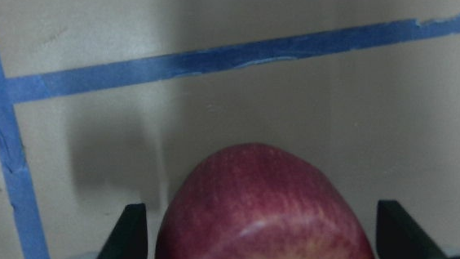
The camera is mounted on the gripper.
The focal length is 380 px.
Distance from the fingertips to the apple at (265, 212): 0.04m.
